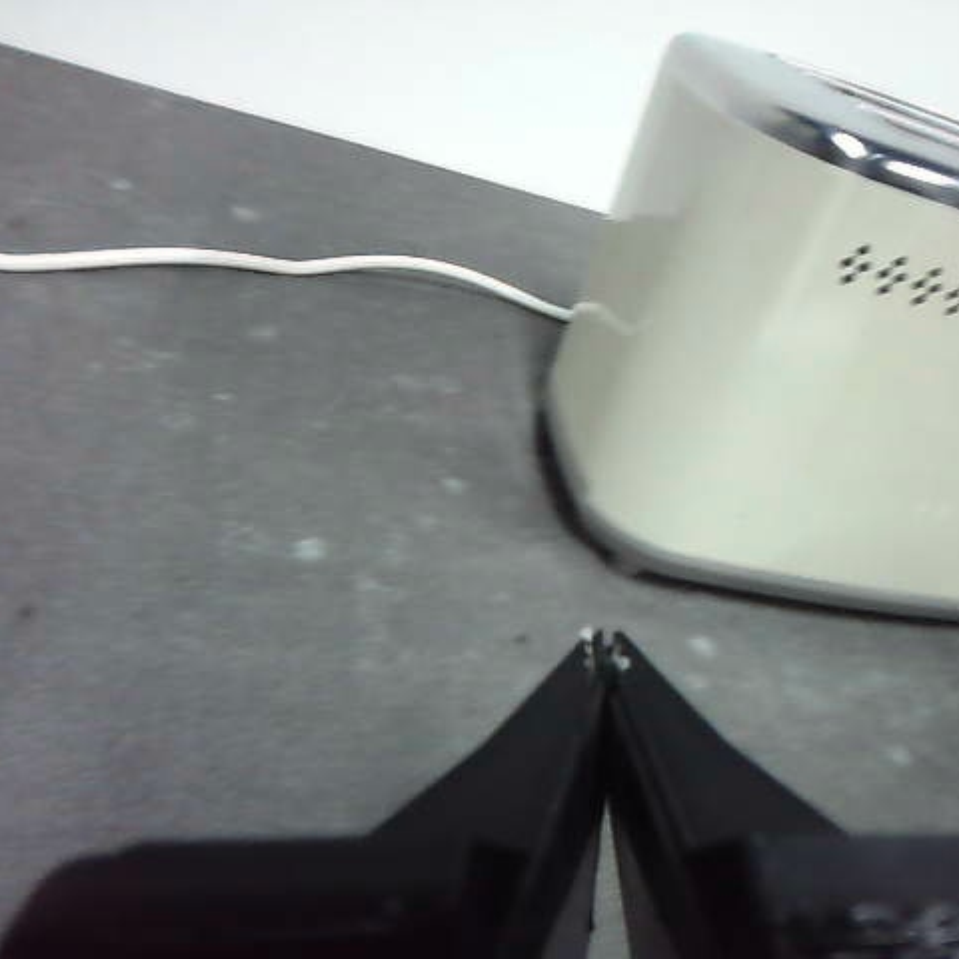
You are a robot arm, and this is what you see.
In the image from the wrist camera, what shift lines the gripper up on the toaster, in centimetres? Don't use digits.

right nine centimetres, up zero centimetres

The toaster: still ahead of the fingertips after they advance 40 centimetres in the direction they face? (Y/N)

N

